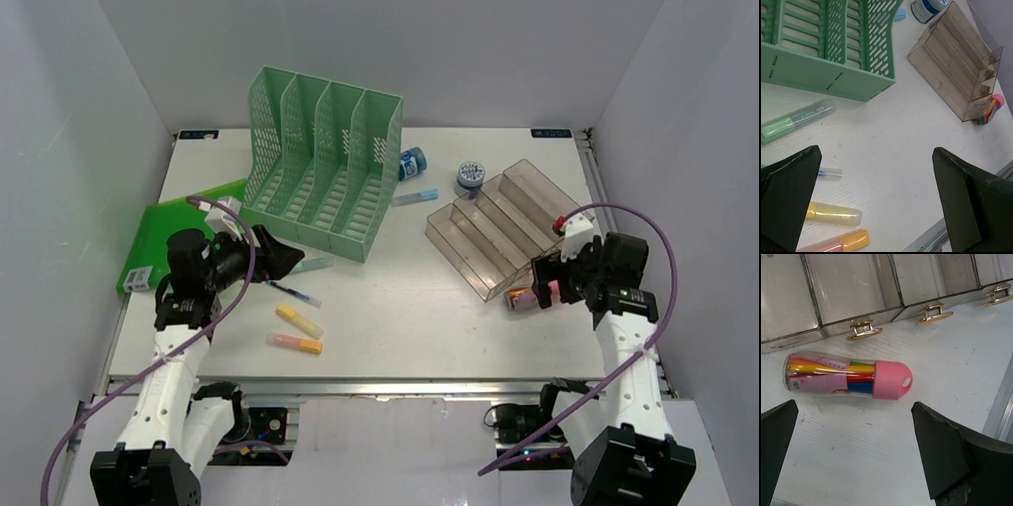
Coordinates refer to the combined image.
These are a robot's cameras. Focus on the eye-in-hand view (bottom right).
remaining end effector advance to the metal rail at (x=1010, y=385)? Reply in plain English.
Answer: Something like 0.094 metres.
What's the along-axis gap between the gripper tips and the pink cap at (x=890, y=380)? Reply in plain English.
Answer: Estimated 0.056 metres.
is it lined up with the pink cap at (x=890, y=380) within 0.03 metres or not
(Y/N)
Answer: N
